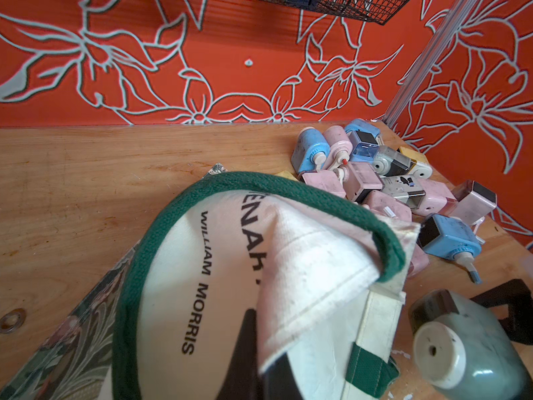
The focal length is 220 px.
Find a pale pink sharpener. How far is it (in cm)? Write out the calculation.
Pixel: (321, 179)
Edges: (305, 172), (342, 186)
Size in pixels = √((342 - 305)² + (186 - 172)²) = 40 px
Physical size ≈ 7.3 cm
Depth = focal length · physical size / size in pixels = 220 · 7.3 / 40 = 40.1 cm
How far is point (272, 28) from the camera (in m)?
0.497
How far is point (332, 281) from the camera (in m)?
0.085
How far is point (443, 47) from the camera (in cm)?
66.7
